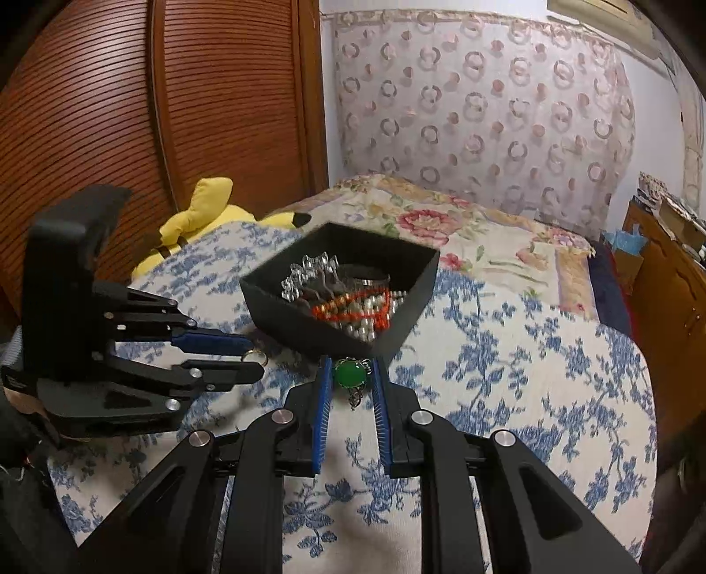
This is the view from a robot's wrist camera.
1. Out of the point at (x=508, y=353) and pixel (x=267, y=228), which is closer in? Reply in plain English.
That's the point at (x=508, y=353).
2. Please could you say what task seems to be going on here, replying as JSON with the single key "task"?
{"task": "handling pieces of jewellery with two grippers beside an open box, possibly to sort them or put them away"}
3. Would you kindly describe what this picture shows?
A black gripper with blue-lined fingers holds a piece of jewellery with a green stone over a blue-and-white floral tablecloth, near a dark open box of jewellery and another gripper, with a patterned curtain and wooden doors in the background.
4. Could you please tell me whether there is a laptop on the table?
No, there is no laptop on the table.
